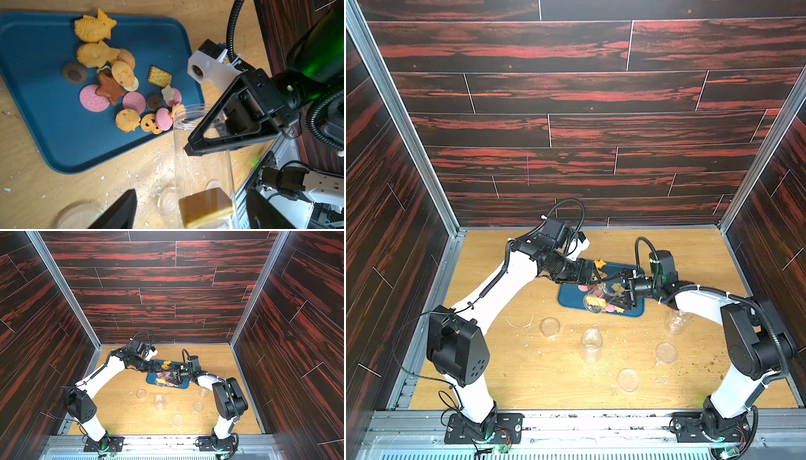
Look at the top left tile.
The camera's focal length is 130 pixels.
You're trying to reach the blue tray at pixel (34, 71). Move left or right? -> Left
Am I, at my fingertips, closer than 53 cm to the crumbs at pixel (157, 167)? -> Yep
Up or down relative to the camera picture to get the arm pointing at the blue tray at pixel (34, 71)? -> Up
What advance is still needed to bring the fingertips level with the blue tray at pixel (34, 71)? -> Approximately 13.8 cm
